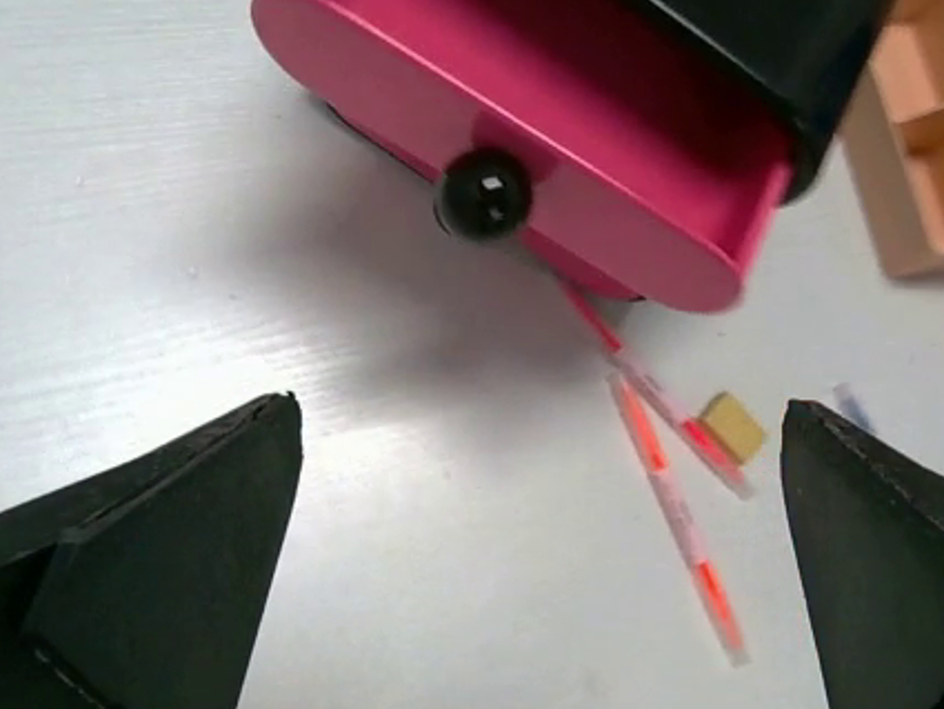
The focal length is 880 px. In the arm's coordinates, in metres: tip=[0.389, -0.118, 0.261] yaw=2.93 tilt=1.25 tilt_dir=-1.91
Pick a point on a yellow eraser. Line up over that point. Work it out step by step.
Yellow eraser: at (725, 416)
Going straight down, the gripper lands at: (341, 543)
Error right in the picture ~ 0.183 m
Error up in the picture ~ 0.068 m
Picture right, in the arm's axes = (cos(yaw), sin(yaw)) = (cos(2.93), sin(2.93)) = (-0.978, 0.210)
Picture up, in the arm's axes = (-sin(yaw), cos(yaw)) = (-0.210, -0.978)
Move = error right * picture right + error up * picture up = 0.183 * (-0.978, 0.210) + 0.068 * (-0.210, -0.978) = (-0.193, -0.028) m
New position = tip + move = (0.389, -0.118) + (-0.193, -0.028) = (0.196, -0.146) m
Distance to move = sqrt((-0.193)**2 + (-0.028)**2) = 0.195 m
Lined up before moving (within 0.02 m)? 0.195 >= 0.02, so no
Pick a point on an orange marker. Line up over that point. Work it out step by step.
Orange marker: at (640, 427)
Going straight down, the gripper lands at: (341, 543)
Error right in the picture ~ 0.138 m
Error up in the picture ~ 0.060 m
Picture right, in the arm's axes = (cos(yaw), sin(yaw)) = (cos(2.93), sin(2.93)) = (-0.978, 0.210)
Picture up, in the arm's axes = (-sin(yaw), cos(yaw)) = (-0.210, -0.978)
Move = error right * picture right + error up * picture up = 0.138 * (-0.978, 0.210) + 0.060 * (-0.210, -0.978) = (-0.148, -0.030) m
New position = tip + move = (0.389, -0.118) + (-0.148, -0.030) = (0.241, -0.148) m
Distance to move = sqrt((-0.148)**2 + (-0.030)**2) = 0.151 m
Lined up before moving (within 0.02 m)? 0.151 >= 0.02, so no
